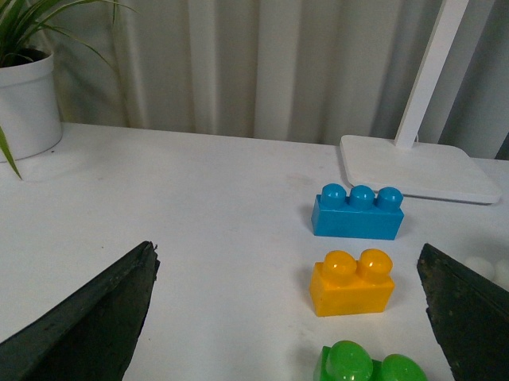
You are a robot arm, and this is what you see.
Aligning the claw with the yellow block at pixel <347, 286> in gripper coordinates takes 6.8 cm to the right and 13.2 cm down.
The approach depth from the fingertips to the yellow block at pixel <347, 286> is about 11.3 cm.
